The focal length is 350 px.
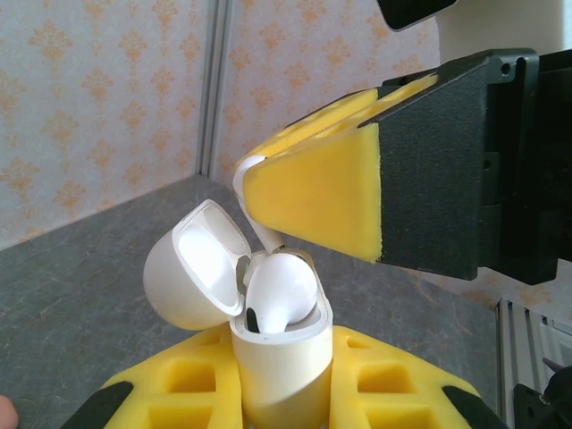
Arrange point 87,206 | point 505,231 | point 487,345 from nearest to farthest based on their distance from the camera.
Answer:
point 505,231 → point 487,345 → point 87,206

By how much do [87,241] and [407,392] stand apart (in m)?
0.614

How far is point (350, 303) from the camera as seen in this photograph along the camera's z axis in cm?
57.6

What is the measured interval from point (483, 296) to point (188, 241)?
755 millimetres

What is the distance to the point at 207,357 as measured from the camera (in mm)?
74

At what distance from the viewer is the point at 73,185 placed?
2.021 ft

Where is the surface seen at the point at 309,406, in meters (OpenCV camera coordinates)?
(0.006, 0.038, 0.070)

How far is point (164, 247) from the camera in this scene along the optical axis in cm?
7.6

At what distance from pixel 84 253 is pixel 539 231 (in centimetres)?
59.6

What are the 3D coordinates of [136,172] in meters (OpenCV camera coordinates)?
(-0.304, -0.089, 0.732)

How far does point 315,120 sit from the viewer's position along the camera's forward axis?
12.2 cm

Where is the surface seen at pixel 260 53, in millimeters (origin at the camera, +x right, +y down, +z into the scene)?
(-44, -339, 732)

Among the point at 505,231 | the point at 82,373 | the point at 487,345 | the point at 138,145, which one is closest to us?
the point at 505,231

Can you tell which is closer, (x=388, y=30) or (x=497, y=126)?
(x=497, y=126)

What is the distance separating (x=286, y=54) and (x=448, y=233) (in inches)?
27.41

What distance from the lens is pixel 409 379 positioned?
68 mm

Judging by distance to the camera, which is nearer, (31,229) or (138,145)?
(31,229)

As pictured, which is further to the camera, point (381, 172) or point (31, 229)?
point (31, 229)

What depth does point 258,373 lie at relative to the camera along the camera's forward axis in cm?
6.9

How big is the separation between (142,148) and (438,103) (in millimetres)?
723

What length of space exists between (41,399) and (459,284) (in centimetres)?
69.6

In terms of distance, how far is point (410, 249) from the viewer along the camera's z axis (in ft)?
0.301

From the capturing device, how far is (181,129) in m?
0.799
